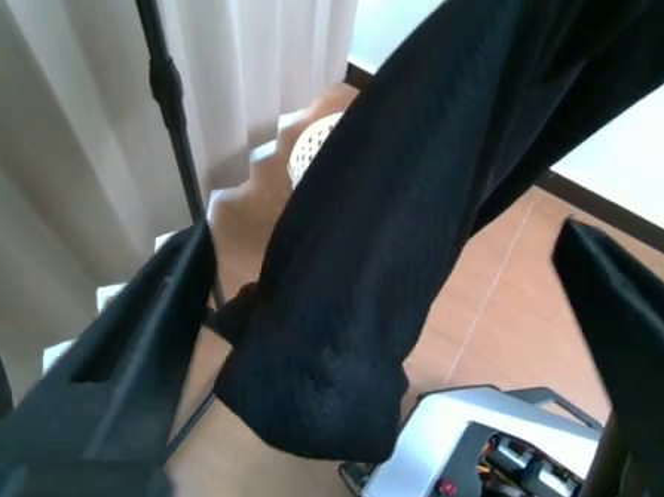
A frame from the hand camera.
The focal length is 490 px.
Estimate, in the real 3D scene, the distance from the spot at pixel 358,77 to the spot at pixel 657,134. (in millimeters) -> 960
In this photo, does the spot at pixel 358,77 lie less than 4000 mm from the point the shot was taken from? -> yes
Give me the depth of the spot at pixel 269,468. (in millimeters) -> 1088
